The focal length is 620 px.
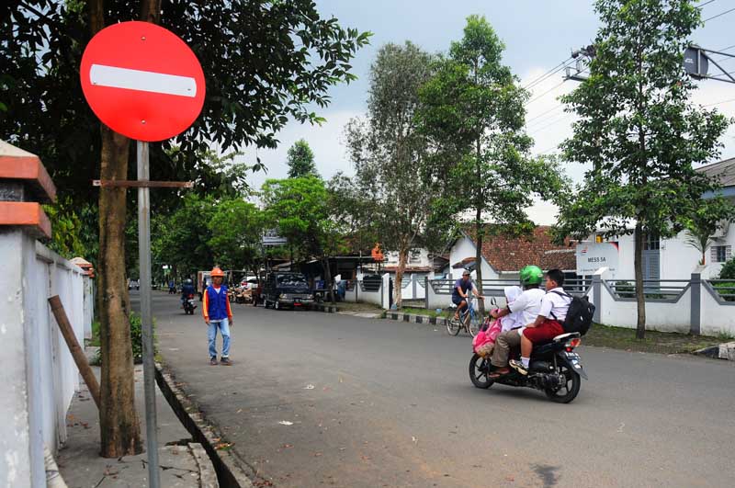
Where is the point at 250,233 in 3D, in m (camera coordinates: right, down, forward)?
(-7.45, -0.64, 39.44)

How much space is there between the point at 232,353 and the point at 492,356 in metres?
6.94

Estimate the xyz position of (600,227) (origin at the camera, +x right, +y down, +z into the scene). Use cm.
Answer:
(600, -43, 1598)

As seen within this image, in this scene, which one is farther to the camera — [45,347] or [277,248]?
[277,248]

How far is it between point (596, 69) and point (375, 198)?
1368 centimetres

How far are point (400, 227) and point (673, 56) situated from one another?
14810mm

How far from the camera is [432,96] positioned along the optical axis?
21219 millimetres

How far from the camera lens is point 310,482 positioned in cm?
495

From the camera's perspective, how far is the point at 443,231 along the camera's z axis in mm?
21453

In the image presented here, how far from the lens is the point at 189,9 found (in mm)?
7215

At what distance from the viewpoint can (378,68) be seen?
2717cm

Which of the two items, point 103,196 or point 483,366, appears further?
point 483,366

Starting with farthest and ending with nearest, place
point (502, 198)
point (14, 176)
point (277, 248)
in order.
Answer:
1. point (277, 248)
2. point (502, 198)
3. point (14, 176)

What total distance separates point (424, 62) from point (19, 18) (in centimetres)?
2224

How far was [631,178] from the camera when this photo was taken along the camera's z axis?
1505 cm

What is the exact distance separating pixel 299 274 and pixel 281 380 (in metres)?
24.7

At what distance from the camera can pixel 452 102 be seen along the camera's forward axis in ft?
69.3

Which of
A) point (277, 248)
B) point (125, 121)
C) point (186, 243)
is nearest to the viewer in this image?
point (125, 121)

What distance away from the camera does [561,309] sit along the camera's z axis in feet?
25.6

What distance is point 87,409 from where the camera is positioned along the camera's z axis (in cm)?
708

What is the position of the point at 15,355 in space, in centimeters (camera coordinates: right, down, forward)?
(-157, 50, 276)

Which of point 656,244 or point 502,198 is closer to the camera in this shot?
point 502,198

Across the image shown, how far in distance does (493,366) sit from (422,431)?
2.27 meters
